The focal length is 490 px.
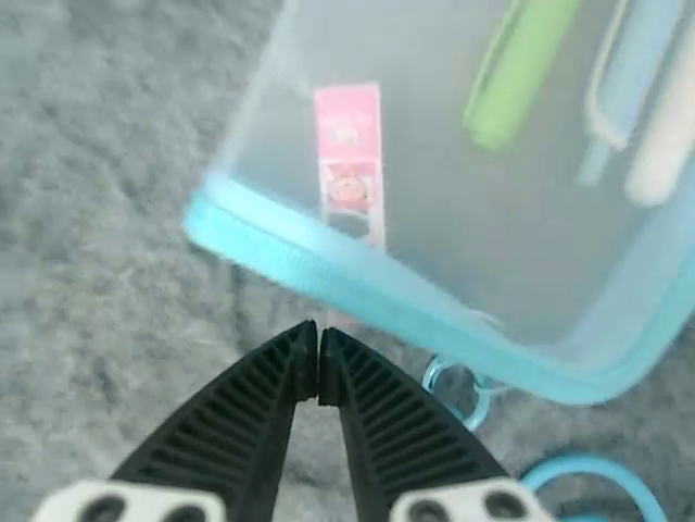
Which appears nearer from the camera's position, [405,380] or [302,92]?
[405,380]

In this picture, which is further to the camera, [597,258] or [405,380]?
[597,258]

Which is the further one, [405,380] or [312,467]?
[312,467]

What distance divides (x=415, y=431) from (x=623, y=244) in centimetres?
9.0

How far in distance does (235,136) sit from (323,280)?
0.050 meters

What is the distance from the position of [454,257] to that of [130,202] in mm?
96

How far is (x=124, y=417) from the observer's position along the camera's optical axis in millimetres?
156

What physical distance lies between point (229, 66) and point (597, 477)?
167mm

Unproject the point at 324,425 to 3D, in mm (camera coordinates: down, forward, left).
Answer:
(52, 155, 11)

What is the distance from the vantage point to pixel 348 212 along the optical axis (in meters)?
0.143

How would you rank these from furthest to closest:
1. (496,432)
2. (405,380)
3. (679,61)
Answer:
(496,432), (679,61), (405,380)

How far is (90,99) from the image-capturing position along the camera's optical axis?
0.140 meters

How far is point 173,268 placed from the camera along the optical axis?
0.147 meters

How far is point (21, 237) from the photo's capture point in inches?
5.79

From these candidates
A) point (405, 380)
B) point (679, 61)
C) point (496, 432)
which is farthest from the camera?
point (496, 432)

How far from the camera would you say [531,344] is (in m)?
0.148

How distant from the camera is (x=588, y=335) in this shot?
14.7 centimetres

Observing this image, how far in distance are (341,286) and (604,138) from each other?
0.277 ft

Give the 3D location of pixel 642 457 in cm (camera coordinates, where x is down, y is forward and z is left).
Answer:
(6.1, 15.4, -8.9)

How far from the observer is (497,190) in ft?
0.461

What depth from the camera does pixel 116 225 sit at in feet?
0.477

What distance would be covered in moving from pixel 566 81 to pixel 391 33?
50 mm

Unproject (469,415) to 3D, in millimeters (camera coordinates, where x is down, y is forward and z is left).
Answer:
(48, 154, -35)
